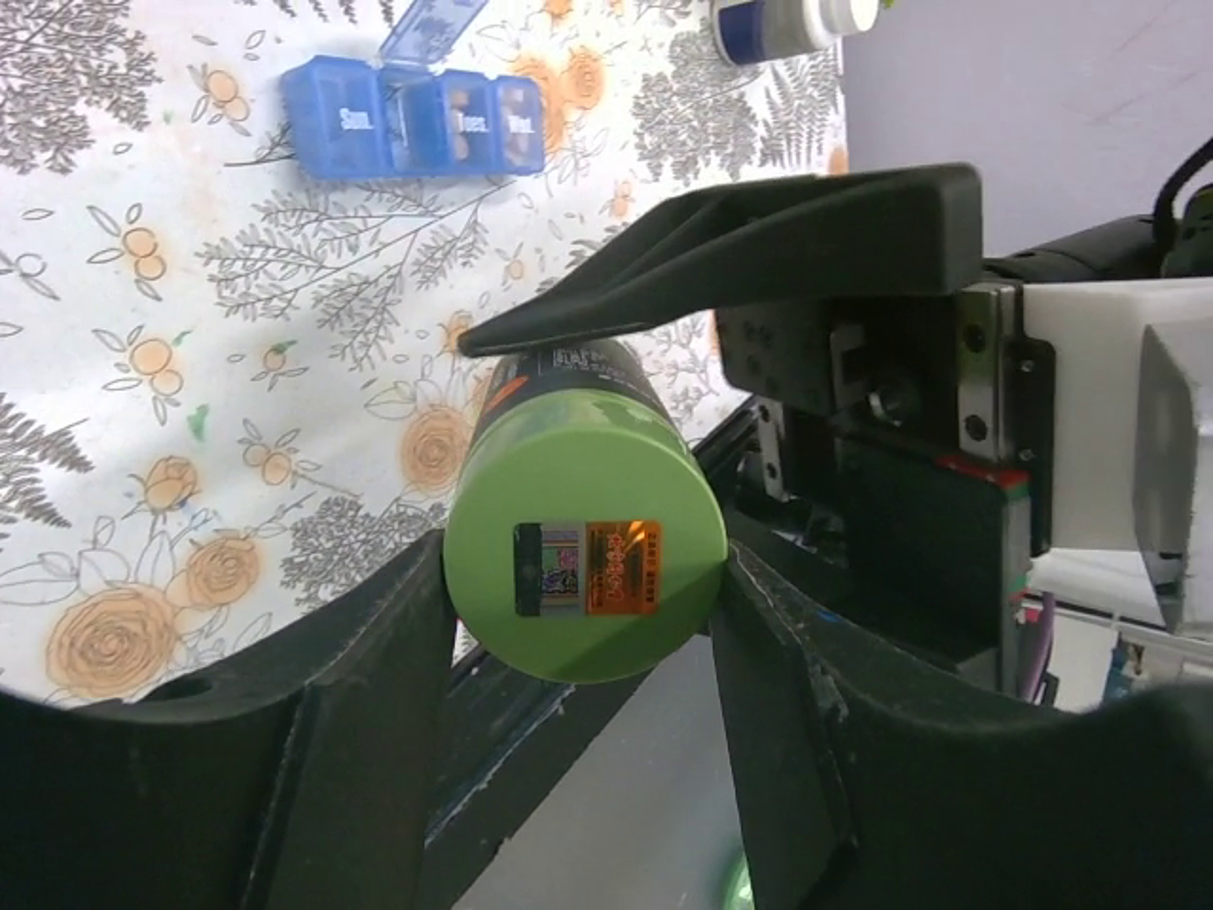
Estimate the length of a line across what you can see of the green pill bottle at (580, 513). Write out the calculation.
Physical size ≈ 4.5 cm
Endpoints: (446, 539), (710, 488)
Apparent size = √((710 − 446)² + (539 − 488)²) = 269 px
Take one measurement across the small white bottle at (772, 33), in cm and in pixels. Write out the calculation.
Physical size ≈ 8.5 cm
Endpoints: (715, 33), (859, 33)
Apparent size = 859 − 715 = 144 px
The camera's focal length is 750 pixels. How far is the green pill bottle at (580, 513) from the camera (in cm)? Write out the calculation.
Depth = focal length × physical size / apparent size = 750 × 4.5 / 269 = 12.5 cm
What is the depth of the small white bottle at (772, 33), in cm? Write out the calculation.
Depth = focal length × physical size / apparent size = 750 × 8.5 / 144 = 44.3 cm
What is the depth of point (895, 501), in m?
0.182
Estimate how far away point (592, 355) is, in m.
0.175
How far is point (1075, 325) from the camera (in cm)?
14.6
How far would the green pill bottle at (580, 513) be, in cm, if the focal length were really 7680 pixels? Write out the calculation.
Depth = focal length × physical size / apparent size = 7680 × 4.5 / 269 = 128.5 cm
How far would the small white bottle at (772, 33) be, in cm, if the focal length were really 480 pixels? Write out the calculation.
Depth = focal length × physical size / apparent size = 480 × 8.5 / 144 = 28.3 cm
